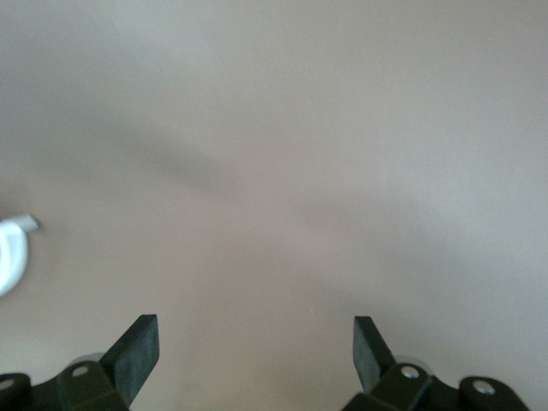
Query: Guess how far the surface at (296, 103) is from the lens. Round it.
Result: 33 cm.
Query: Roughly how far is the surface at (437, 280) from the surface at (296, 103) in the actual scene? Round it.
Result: My estimate is 25 cm.
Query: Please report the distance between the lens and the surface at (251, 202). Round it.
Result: The depth is 35 cm.
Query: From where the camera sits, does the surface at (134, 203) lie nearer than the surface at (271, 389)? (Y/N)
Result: Y
